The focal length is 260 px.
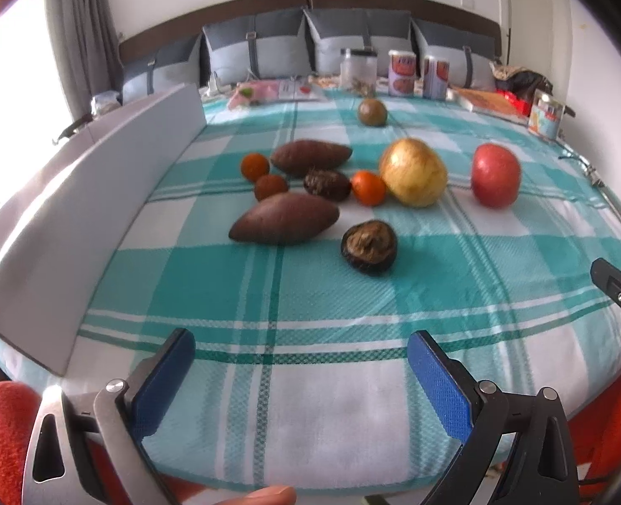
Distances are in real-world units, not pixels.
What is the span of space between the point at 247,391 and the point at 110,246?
0.671 ft

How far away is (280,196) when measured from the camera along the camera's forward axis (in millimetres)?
190

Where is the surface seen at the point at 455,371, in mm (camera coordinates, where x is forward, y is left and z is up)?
(74, -52, -41)

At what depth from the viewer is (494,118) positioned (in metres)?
0.46

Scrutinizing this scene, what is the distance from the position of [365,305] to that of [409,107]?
0.48 metres

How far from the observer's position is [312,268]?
18.6cm

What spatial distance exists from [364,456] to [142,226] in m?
0.29

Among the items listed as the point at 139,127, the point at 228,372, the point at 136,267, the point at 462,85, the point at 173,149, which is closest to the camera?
the point at 228,372

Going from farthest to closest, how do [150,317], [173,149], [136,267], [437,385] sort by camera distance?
1. [173,149]
2. [136,267]
3. [150,317]
4. [437,385]

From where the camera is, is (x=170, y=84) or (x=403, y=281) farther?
(x=170, y=84)

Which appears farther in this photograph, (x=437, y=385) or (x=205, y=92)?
(x=205, y=92)

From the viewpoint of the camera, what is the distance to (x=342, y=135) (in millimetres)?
345

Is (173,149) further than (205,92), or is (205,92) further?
(205,92)

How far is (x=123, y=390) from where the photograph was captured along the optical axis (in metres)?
0.06

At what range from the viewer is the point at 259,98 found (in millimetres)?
483

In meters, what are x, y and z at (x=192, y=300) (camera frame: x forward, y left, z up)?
(0.172, 0.086, -0.035)

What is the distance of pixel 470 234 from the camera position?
199mm

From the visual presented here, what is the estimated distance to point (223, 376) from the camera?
13.5cm

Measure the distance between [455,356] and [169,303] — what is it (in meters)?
0.20

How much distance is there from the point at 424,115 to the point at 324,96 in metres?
0.21

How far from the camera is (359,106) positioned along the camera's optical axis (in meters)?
0.36

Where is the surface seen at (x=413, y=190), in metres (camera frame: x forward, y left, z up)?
(0.201, -0.087, 0.052)

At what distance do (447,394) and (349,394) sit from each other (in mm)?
67
